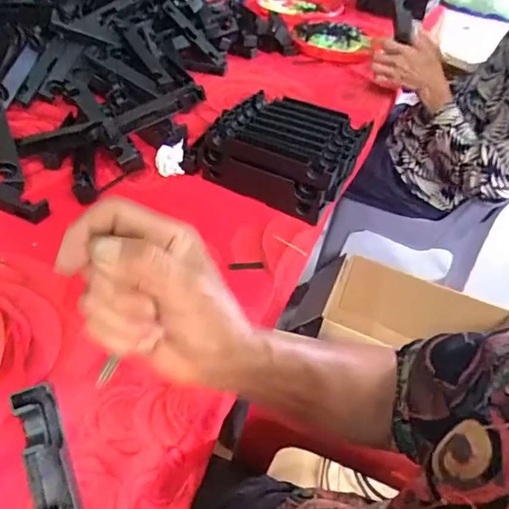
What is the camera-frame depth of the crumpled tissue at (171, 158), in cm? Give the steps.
Edge pixels: (182, 139), (182, 175)
Real size across the line of sight ≈ 5.7 cm
Size in pixels = 175 - 139 = 36 px
Focal length ≈ 480 px
Depth = focal length * real size / size in pixels = 480 * 5.7 / 36 = 76.0 cm
